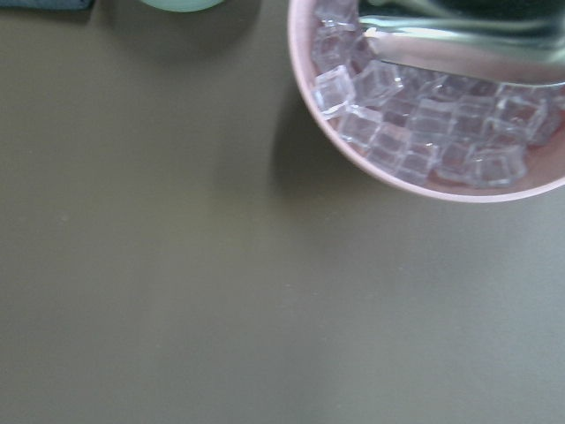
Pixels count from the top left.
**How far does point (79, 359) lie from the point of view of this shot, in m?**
I'd estimate 0.322m.

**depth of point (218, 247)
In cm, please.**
I'd estimate 32.2cm.

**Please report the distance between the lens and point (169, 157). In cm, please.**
About 33.2cm from the camera.

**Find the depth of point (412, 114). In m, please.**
Around 0.271m.

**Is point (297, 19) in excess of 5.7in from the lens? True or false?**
True

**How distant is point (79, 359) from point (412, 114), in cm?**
About 31.1cm, straight-line.

